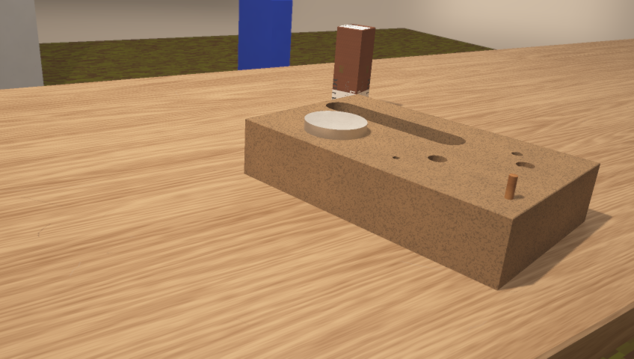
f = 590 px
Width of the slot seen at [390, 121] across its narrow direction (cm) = 3
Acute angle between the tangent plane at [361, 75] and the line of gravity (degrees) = 0
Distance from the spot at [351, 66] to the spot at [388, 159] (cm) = 25
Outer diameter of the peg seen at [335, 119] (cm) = 5
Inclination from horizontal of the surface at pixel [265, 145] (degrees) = 90
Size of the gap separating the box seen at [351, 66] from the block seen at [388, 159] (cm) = 8
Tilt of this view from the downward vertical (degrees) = 67
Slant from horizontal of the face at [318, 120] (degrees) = 0
